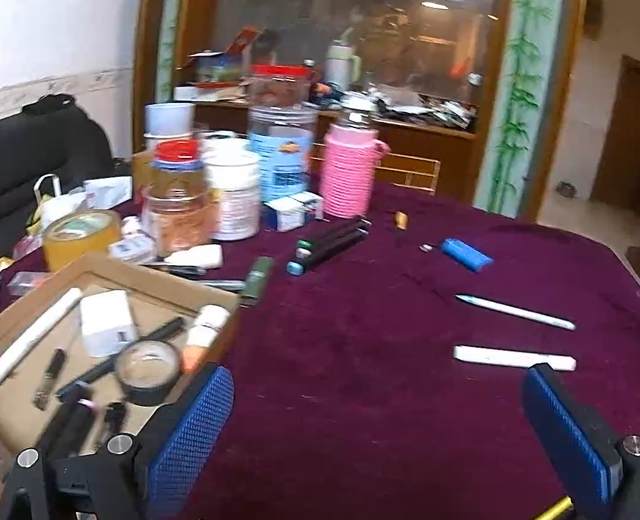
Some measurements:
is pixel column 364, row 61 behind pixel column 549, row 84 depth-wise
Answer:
yes
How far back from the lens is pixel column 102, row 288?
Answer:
roughly 36 centimeters
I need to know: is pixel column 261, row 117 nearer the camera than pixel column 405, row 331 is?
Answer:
no
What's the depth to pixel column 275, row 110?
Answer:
roughly 51 centimeters
